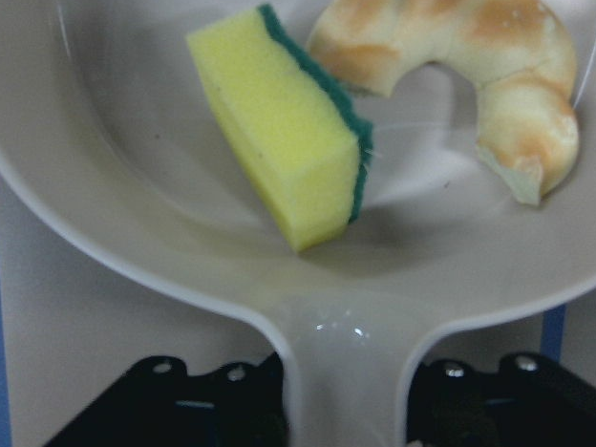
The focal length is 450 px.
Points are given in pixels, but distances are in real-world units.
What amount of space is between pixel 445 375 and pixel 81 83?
0.152 m

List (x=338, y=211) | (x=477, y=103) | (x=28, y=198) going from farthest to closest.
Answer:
(x=477, y=103), (x=338, y=211), (x=28, y=198)

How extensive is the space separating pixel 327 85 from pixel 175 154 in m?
0.068

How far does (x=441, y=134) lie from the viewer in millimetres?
180

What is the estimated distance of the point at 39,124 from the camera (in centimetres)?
13.7

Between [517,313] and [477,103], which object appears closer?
[517,313]

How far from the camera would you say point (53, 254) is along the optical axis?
0.180m

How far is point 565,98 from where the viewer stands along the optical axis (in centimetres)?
15.7

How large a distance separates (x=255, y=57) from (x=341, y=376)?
0.093 meters

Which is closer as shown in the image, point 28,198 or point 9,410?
point 28,198

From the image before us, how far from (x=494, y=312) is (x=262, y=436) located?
3.49 inches

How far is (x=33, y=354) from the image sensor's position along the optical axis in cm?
18.5

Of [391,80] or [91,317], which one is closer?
[391,80]

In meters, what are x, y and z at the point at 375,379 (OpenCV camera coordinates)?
(0.020, 0.040, 0.113)

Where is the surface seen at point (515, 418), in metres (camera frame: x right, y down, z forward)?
(0.051, 0.046, 0.104)

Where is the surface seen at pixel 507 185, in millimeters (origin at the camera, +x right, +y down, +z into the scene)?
(80, -14, 169)

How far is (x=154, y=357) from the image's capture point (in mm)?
107

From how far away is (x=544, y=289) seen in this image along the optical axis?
0.137m

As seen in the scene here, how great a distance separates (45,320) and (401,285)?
5.66 inches

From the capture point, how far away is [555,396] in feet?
0.307

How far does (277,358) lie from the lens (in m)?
0.116

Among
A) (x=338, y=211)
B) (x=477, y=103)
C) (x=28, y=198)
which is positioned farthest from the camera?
(x=477, y=103)

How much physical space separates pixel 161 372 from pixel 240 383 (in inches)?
0.71
